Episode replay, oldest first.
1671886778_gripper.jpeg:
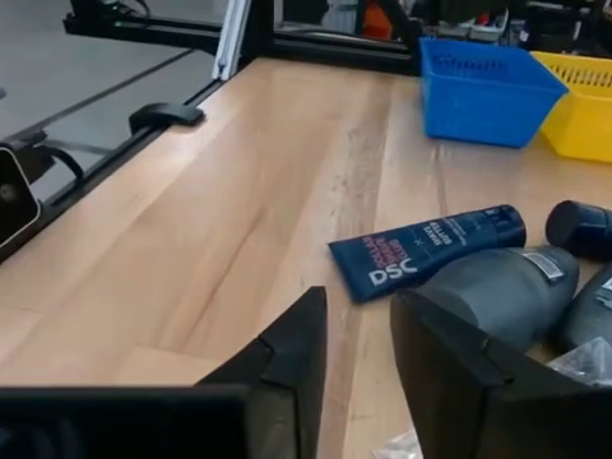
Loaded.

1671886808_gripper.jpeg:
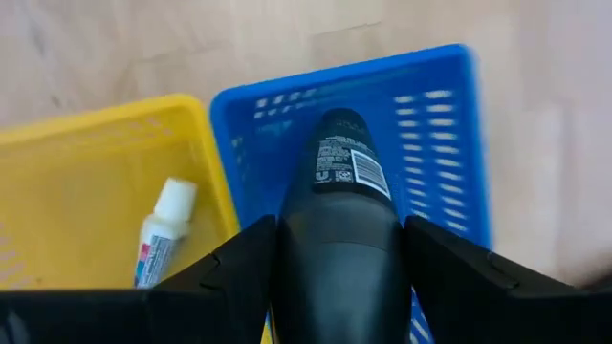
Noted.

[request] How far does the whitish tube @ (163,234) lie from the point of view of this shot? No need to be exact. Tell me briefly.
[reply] Approximately 15 cm.
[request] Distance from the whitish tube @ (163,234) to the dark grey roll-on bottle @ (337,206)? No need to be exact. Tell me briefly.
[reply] About 10 cm.
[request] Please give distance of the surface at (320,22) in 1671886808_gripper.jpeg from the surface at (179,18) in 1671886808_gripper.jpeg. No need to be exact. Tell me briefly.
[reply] 8 cm or so.
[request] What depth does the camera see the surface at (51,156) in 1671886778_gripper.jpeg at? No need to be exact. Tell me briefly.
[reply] The depth is 26 cm.
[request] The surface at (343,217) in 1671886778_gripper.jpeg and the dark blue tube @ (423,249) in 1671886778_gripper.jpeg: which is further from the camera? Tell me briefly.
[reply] The surface at (343,217) in 1671886778_gripper.jpeg is the more distant one.
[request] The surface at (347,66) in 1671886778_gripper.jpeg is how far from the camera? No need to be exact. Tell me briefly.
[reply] The surface at (347,66) in 1671886778_gripper.jpeg sits about 53 cm away.
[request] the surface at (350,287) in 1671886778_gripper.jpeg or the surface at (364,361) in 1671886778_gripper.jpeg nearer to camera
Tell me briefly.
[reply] The surface at (364,361) in 1671886778_gripper.jpeg sits closer.
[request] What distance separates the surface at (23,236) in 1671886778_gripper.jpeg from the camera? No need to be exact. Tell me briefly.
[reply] It's roughly 22 cm from the lens.
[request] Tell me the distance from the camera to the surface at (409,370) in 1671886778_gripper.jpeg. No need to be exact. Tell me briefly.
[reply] 9 cm or so.
